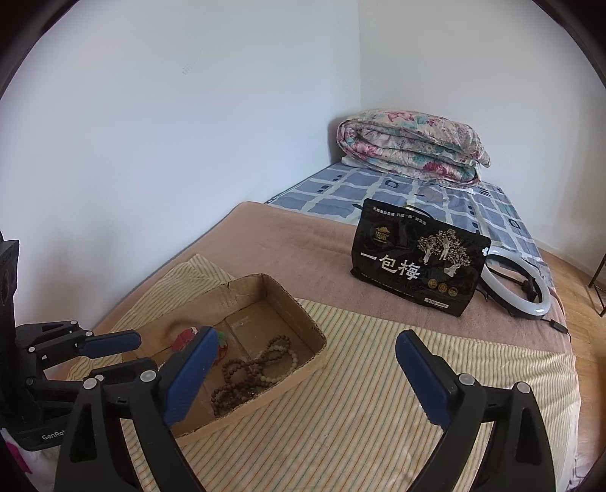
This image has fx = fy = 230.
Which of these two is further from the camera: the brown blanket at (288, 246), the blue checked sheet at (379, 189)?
The blue checked sheet.
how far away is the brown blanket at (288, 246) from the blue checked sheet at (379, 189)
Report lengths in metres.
0.504 m.
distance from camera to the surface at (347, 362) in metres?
0.303 m.
